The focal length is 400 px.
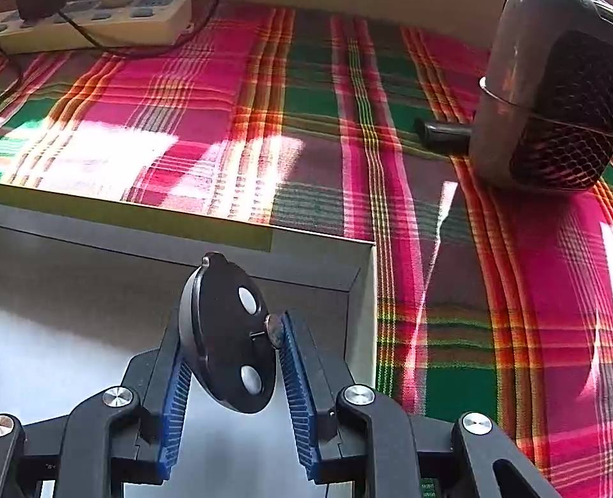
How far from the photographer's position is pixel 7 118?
0.21 m

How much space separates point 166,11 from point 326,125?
0.18 m

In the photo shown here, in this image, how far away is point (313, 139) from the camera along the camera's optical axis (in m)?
0.23

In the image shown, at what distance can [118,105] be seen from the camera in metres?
0.23

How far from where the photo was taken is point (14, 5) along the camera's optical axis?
1.091 feet

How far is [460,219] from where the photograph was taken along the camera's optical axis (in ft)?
0.69

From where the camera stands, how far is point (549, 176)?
0.21 m

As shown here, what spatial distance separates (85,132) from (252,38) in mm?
176

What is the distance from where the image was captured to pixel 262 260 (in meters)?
0.15

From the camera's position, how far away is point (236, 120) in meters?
0.23

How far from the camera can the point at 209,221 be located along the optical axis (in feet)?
0.46

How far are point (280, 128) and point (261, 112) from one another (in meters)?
0.02

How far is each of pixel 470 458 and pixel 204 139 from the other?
20.8cm

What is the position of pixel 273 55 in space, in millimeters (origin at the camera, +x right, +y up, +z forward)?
(-22, 157, 292)

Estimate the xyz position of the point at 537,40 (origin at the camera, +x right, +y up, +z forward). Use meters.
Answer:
(0.121, 0.098, 0.151)

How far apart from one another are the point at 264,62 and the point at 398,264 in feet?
0.64

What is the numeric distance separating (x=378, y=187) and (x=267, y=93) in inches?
4.23

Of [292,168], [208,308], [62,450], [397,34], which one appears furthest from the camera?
[397,34]

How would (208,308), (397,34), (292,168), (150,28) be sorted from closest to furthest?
(208,308) < (292,168) < (150,28) < (397,34)

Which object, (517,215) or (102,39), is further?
(102,39)

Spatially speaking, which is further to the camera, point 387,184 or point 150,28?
point 150,28

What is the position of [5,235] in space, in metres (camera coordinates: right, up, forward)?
(-0.149, 0.005, 0.155)

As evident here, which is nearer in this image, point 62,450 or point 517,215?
point 62,450
